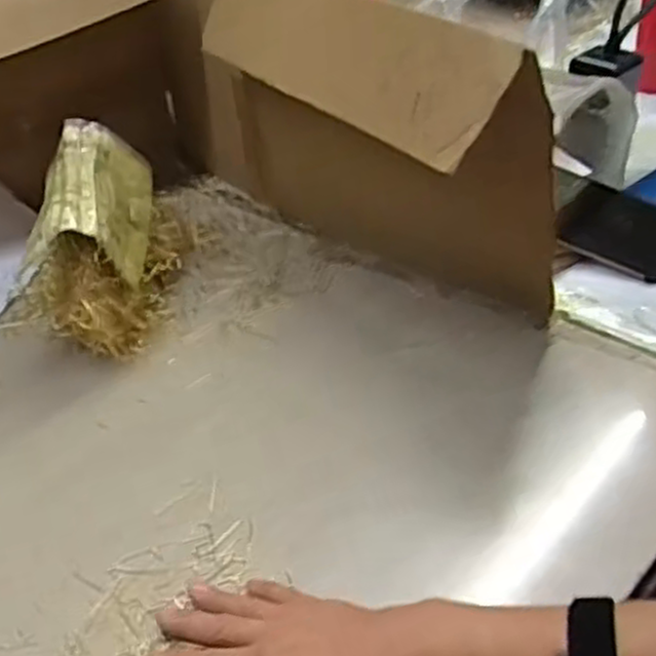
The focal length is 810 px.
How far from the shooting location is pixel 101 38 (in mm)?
878

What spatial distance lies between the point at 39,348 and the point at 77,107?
314mm

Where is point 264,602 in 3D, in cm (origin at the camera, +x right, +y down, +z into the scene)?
(-3.9, 16.7, 48.9)

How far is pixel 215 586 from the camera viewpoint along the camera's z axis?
518 millimetres

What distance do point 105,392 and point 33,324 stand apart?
0.487ft

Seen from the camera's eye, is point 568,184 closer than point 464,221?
No

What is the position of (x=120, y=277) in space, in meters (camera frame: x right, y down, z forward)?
(-0.183, -0.044, 0.708)

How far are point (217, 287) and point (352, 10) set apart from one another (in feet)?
0.995

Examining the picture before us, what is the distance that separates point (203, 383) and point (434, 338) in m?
0.200

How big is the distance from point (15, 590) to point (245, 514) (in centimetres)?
16.3

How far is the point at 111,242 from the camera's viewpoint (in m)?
0.689

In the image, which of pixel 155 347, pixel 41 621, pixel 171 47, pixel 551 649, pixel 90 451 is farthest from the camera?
pixel 171 47

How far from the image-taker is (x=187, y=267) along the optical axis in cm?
83.8

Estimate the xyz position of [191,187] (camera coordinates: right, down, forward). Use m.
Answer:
(-0.168, -0.173, 0.995)

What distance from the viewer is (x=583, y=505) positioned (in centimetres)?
60.7

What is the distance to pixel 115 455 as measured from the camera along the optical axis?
0.623 meters

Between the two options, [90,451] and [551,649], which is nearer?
[551,649]

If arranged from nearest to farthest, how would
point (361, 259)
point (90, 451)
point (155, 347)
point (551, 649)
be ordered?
point (551, 649) < point (90, 451) < point (155, 347) < point (361, 259)

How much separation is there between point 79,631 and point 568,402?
15.84 inches

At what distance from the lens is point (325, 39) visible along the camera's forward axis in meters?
0.632

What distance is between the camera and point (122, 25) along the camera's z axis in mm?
877

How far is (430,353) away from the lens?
2.249 ft

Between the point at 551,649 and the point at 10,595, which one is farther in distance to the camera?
the point at 10,595
